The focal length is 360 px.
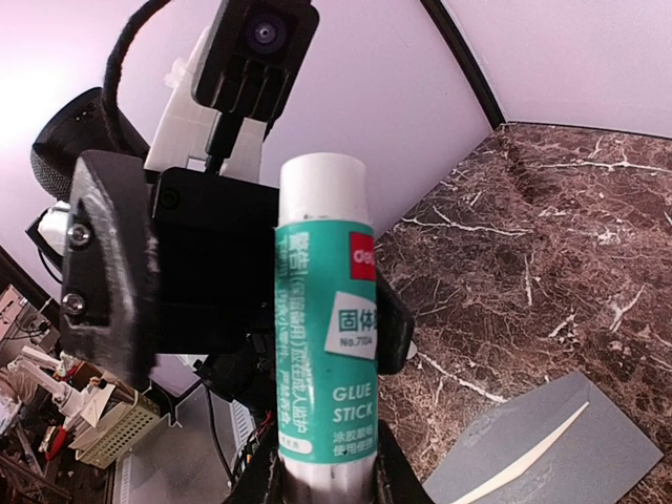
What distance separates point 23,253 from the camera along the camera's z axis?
20.65 inches

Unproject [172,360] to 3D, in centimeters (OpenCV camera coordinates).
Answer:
(-32.8, 23.1, 70.0)

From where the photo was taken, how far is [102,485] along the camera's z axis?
6.264 ft

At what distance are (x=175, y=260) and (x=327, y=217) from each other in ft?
0.240

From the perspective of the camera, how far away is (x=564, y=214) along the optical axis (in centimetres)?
44.2

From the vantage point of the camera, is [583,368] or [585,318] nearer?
[583,368]

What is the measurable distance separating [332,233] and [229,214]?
0.219 feet

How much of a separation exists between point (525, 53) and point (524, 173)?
0.255 m

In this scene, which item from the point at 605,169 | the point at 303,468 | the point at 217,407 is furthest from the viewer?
the point at 217,407

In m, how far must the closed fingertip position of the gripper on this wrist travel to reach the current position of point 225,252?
0.077

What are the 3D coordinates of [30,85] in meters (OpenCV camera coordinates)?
(-0.528, -0.299, 0.444)

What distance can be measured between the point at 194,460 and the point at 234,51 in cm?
64.1

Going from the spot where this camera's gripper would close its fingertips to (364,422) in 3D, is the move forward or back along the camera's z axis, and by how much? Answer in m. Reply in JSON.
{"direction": "back", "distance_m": 0.022}

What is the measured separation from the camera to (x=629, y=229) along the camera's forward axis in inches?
13.63

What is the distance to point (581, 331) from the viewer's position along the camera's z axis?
1.037 feet

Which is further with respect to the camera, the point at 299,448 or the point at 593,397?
the point at 593,397

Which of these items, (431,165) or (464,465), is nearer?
(464,465)

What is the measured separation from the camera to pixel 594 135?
1.633 feet

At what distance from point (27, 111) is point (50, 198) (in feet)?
0.559

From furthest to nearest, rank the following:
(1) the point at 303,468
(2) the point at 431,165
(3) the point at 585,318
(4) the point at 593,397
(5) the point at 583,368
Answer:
(2) the point at 431,165 → (3) the point at 585,318 → (5) the point at 583,368 → (4) the point at 593,397 → (1) the point at 303,468

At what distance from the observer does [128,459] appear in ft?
2.146

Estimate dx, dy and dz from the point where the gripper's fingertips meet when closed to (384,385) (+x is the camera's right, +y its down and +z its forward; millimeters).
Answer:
(76, 121, 350)

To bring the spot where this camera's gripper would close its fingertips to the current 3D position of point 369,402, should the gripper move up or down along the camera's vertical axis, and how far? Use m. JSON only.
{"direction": "up", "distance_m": 0.020}

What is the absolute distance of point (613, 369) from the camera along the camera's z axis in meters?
0.264

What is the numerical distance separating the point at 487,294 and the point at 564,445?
0.231 m

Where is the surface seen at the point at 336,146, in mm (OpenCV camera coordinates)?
(20, -206, 678)

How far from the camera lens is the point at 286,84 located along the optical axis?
129 millimetres
